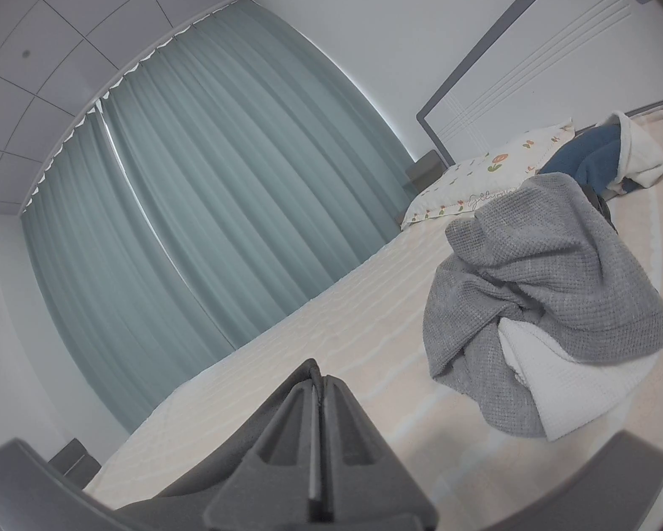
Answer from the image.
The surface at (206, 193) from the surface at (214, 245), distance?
roughly 34.2 centimetres
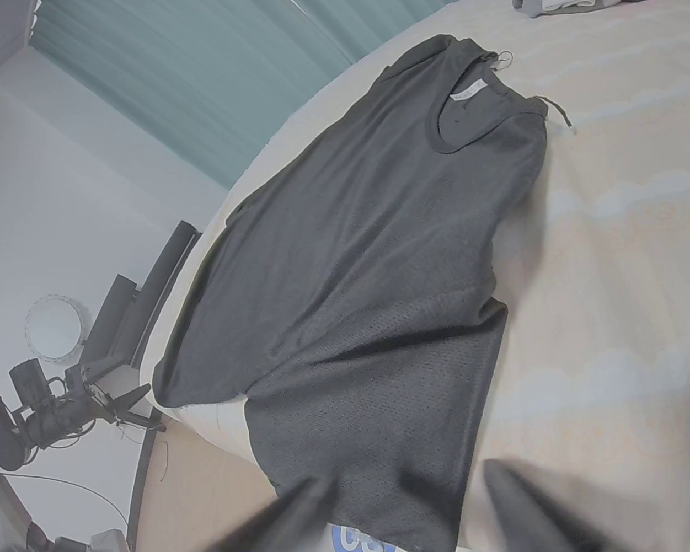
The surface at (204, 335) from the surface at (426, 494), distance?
roughly 37.2 centimetres
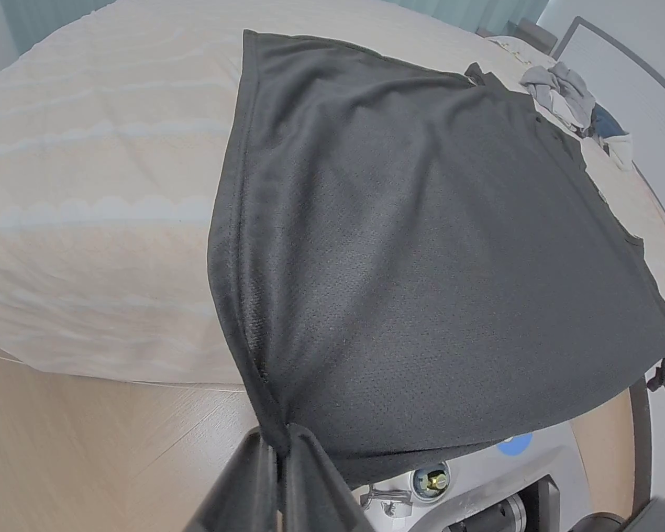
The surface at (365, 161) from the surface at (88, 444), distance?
roughly 64.1 centimetres
